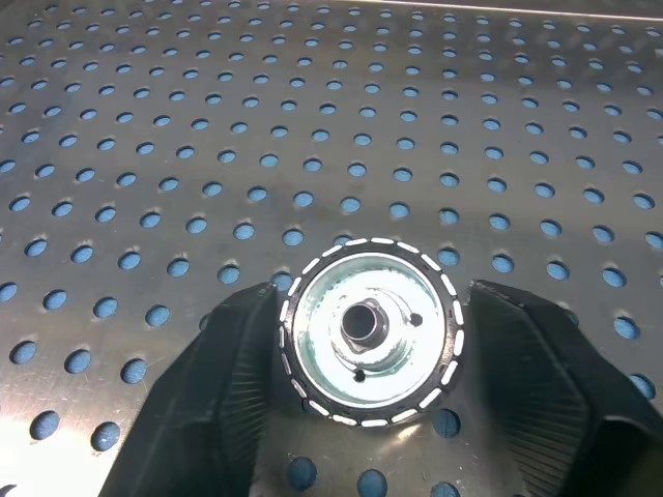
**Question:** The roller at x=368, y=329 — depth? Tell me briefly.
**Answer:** The roller at x=368, y=329 is at a depth of 91 mm.

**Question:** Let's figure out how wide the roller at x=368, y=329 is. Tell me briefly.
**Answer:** The estimated width of the roller at x=368, y=329 is 42 mm.

